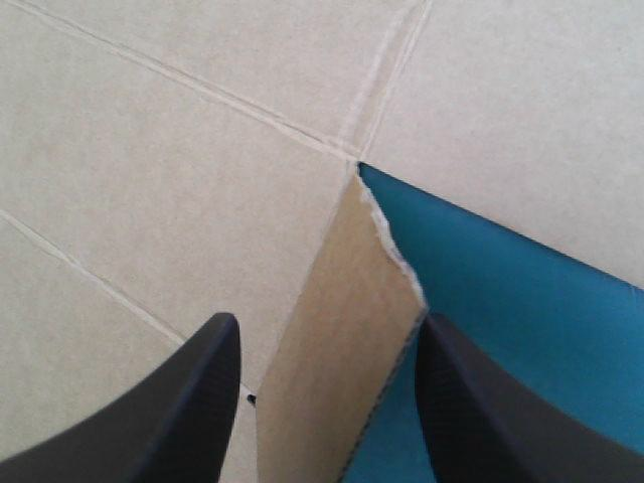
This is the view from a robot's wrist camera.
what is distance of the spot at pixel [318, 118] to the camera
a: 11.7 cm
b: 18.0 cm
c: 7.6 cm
b

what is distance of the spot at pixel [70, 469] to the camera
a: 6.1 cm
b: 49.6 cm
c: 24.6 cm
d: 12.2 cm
a

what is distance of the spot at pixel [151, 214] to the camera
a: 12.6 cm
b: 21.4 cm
b

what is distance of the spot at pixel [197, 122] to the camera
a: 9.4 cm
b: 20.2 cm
b

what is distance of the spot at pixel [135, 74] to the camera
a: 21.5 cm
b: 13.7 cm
a

